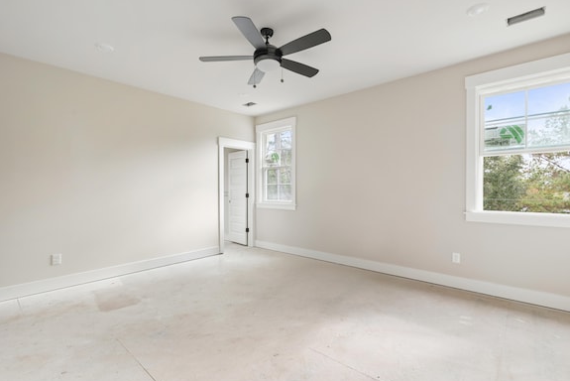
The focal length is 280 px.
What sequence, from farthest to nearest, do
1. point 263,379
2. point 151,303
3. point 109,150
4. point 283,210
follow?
point 283,210 → point 109,150 → point 151,303 → point 263,379

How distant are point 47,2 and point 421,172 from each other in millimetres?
4331

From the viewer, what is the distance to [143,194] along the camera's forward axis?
4382mm

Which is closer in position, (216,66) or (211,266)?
(216,66)

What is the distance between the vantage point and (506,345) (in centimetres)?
225

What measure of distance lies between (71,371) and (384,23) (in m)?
3.83

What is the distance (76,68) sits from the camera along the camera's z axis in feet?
12.0

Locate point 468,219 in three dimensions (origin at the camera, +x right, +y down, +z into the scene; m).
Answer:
(2.26, 0.36, 3.45)

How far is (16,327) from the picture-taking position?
101 inches

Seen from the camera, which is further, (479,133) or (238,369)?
(479,133)

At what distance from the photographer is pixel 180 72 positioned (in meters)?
3.76

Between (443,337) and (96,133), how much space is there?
186 inches

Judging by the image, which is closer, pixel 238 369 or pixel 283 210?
pixel 238 369

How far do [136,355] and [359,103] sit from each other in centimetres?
421

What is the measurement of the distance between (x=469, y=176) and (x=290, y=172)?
2967mm

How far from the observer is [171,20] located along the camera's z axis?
2.62m

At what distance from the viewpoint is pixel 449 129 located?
358 centimetres

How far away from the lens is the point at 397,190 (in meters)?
4.06

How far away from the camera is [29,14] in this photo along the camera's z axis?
2.51 meters

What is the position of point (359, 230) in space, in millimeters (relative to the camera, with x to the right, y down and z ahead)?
(1186, 643, 4467)

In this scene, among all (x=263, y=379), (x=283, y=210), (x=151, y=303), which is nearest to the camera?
(x=263, y=379)

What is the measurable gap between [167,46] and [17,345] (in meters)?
3.09

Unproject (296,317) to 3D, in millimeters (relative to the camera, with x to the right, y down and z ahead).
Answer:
(118, 1264, 2761)
